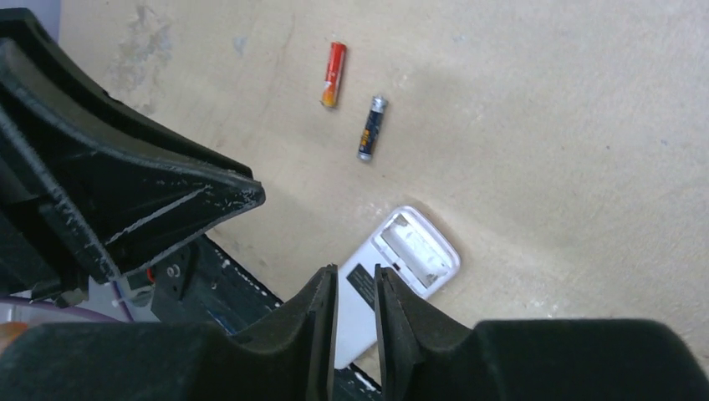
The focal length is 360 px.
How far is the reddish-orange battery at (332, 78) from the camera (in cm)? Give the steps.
Real size ~ 4.3 cm
Opposite edges: (328, 106), (339, 43)
Apparent size = sqrt((339 - 328)**2 + (106 - 43)**2) = 64 px
Depth = focal length * real size / apparent size = 360 * 4.3 / 64 = 24.2 cm
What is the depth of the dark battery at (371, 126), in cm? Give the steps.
Real size ~ 4.3 cm
Opposite edges: (362, 160), (381, 97)
Apparent size = sqrt((381 - 362)**2 + (160 - 97)**2) = 66 px
Depth = focal length * real size / apparent size = 360 * 4.3 / 66 = 23.5 cm
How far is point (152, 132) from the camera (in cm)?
17.0
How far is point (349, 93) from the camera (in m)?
0.254
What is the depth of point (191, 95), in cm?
34.4
